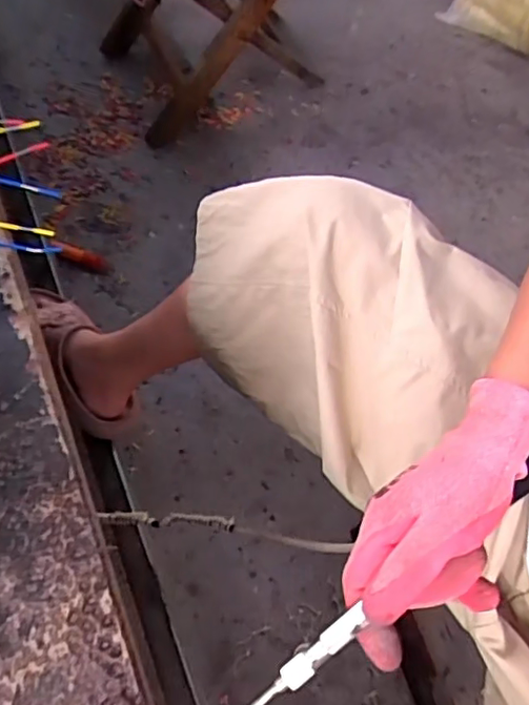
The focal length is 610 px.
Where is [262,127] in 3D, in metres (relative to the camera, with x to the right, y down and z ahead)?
(-0.004, -0.467, 1.259)

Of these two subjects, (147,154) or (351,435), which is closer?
(351,435)

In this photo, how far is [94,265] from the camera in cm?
110.9

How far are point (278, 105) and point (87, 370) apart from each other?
30.43 inches

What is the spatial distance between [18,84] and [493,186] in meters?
1.000

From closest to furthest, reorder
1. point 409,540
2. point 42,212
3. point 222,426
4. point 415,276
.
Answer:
point 409,540
point 415,276
point 222,426
point 42,212

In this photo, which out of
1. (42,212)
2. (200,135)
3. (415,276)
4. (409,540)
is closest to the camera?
(409,540)

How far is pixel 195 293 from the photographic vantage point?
2.188 ft

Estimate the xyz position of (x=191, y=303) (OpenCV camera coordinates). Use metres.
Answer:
(-0.079, -0.054, 0.671)

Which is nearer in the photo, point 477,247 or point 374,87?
point 477,247

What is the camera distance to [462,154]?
1.279m

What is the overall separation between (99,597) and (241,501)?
57.4 centimetres

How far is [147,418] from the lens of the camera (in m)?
1.000

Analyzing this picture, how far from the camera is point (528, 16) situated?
4.257ft

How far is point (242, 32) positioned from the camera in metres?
1.093

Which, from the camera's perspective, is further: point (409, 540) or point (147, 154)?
point (147, 154)

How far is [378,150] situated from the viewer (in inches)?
49.74

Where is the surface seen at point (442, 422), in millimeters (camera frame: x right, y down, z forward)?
(148, 59, 506)

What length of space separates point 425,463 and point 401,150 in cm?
108.2

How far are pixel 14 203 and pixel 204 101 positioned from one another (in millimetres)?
437

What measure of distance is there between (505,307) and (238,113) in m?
0.913

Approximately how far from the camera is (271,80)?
128.9 centimetres

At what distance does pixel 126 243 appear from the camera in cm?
114.2
